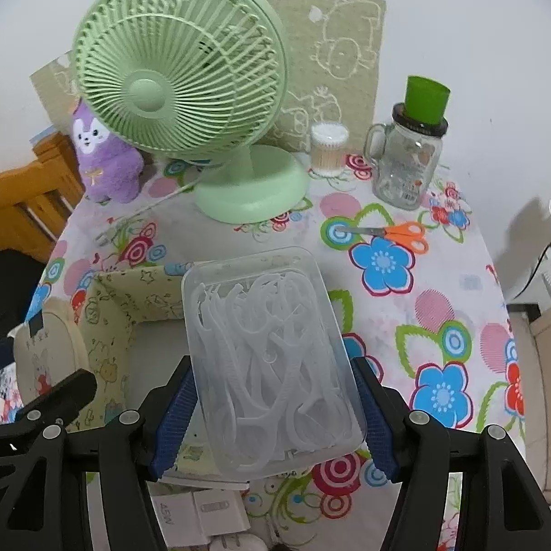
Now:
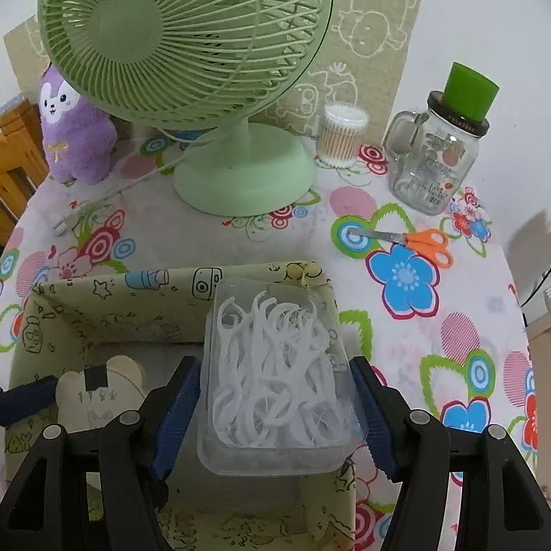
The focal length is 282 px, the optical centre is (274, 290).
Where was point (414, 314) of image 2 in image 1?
[390, 291]
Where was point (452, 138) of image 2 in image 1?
[416, 143]
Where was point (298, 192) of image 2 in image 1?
[293, 201]
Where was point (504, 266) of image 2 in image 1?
[482, 249]
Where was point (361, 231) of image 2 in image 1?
[346, 228]
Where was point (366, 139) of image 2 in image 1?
[351, 150]
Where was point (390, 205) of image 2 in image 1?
[373, 205]
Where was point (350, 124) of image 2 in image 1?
[332, 140]
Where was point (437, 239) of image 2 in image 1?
[414, 230]
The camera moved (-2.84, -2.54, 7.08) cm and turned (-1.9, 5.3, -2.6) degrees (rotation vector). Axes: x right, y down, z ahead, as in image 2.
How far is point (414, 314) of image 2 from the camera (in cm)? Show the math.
In image 1: (390, 291)
Lens distortion: too large to triangulate
Depth by eye: about 24.3 cm
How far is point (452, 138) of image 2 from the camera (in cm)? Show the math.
In image 1: (416, 143)
Lens distortion: too large to triangulate
Depth by eye: about 20.8 cm
